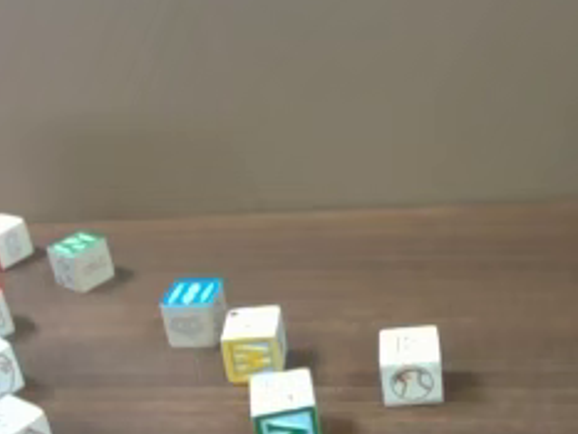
> Of point (164, 212) and point (403, 365), which one is farther from the camera? Reply in plain English.
Point (164, 212) sits farther back.
> What's the depth to point (85, 88)? Reply in plain English.
The camera is 639 mm from point (85, 88).
> Depth-wise, point (23, 301) or point (137, 427): which comes first? Reply in plain English.
That would be point (137, 427).
> Give me the range from the camera to point (467, 199). Reply in plain English.
Somewhere near 616 mm.
> Checking: how far is point (274, 189) from my camera right now? Reply in plain English.
645 mm.
> How far are point (467, 199) and point (403, 365) from each other? Reply in plain English.
The distance is about 252 mm.
> Calculate the distance from point (23, 301) to point (85, 88). Reply in plain English.
172 mm
